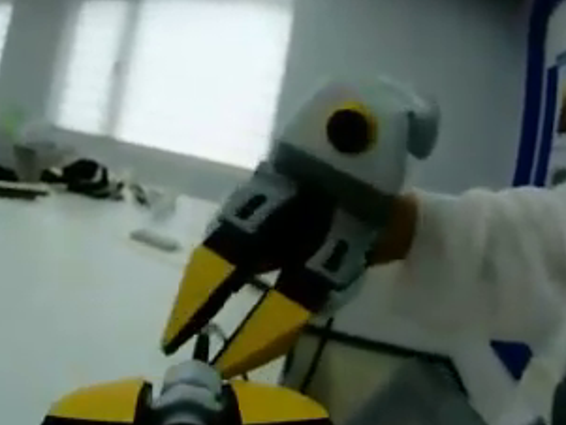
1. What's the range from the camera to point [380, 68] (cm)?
~229.7 centimetres
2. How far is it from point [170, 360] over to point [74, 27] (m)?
~2.749 metres
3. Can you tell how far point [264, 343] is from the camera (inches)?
~6.0 inches
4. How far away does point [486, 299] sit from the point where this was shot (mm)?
~298 millimetres
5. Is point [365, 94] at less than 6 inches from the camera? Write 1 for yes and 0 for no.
0
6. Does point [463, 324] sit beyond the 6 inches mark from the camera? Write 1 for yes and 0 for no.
1
